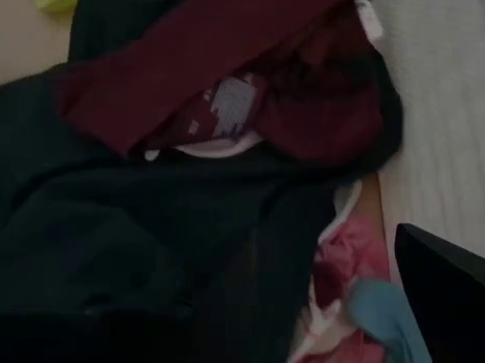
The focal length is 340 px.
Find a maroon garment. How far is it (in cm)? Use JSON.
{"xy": [272, 35], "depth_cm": 22.9}
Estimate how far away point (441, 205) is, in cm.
22.8
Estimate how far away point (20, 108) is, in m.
0.262
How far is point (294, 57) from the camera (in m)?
0.242
